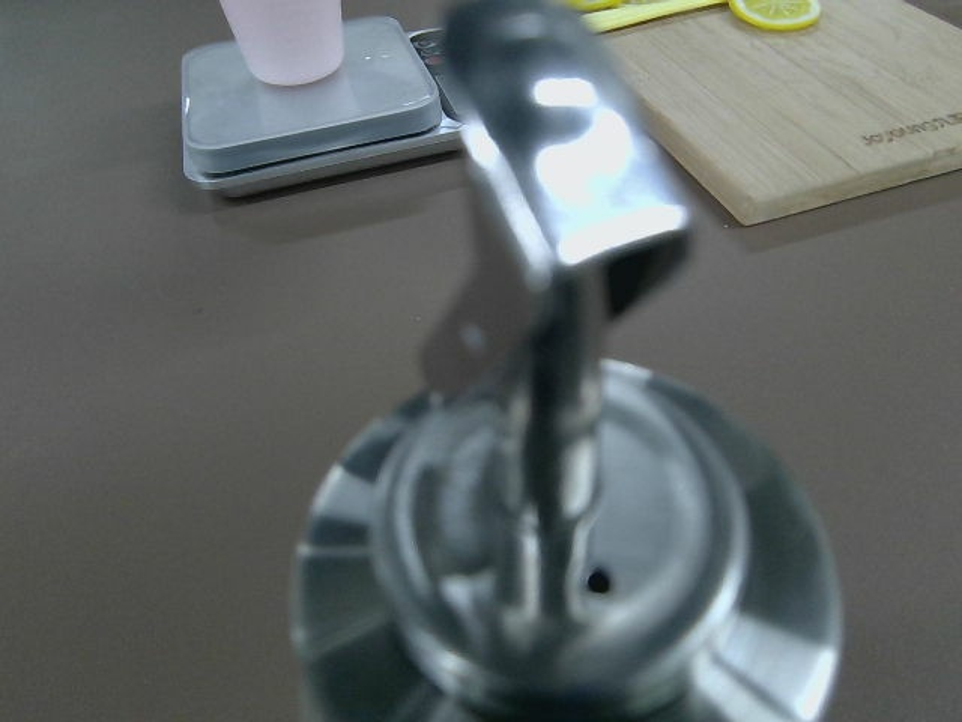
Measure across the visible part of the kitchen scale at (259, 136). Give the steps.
Real size ≈ 14.8 cm
Opposite edges: (181, 128), (438, 77)
Size in pixels = sqrt((438 - 181)^2 + (128 - 77)^2) = 262 px
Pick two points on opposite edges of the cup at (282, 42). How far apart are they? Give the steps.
Real size ≈ 5.9 cm
Opposite edges: (238, 42), (343, 42)
Size in pixels = 343 - 238 = 105 px
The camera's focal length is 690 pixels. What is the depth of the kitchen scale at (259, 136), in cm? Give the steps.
Distance = focal length * real size / size in pixels = 690 * 14.8 / 262 = 39.0 cm
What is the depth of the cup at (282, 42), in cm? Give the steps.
Distance = focal length * real size / size in pixels = 690 * 5.9 / 105 = 38.8 cm
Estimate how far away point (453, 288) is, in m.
0.34
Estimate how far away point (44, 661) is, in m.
0.23
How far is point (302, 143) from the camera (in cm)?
38.3
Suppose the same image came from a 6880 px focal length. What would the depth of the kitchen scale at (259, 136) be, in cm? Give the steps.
Distance = focal length * real size / size in pixels = 6880 * 14.8 / 262 = 388.6 cm
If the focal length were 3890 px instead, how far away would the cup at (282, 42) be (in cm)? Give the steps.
Distance = focal length * real size / size in pixels = 3890 * 5.9 / 105 = 218.6 cm
